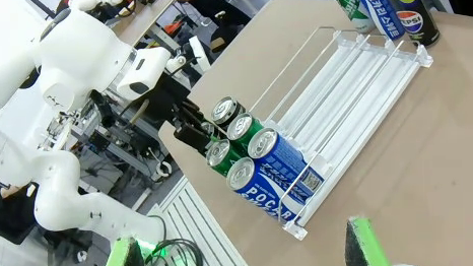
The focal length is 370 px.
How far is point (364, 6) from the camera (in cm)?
64.8
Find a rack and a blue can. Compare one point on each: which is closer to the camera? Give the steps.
Rack: pixel (327, 112), depth ~ 68.2 cm
Blue can: pixel (246, 178), depth ~ 50.9 cm
Comparison: 50.9 < 68.2
Closer to the camera: blue can
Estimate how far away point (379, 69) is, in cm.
65.9
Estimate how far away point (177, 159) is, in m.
0.960
